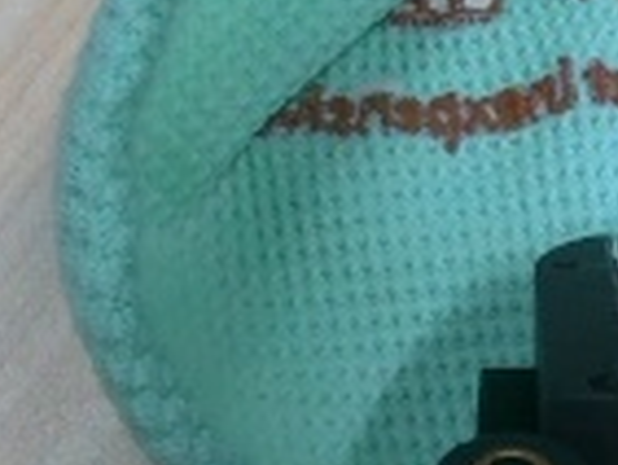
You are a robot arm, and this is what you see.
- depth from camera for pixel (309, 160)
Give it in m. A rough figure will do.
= 0.10
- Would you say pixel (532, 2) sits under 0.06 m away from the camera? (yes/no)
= No.
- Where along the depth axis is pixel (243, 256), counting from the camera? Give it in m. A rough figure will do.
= 0.10
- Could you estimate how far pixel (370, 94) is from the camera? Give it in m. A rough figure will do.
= 0.10
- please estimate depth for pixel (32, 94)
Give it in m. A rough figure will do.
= 0.13
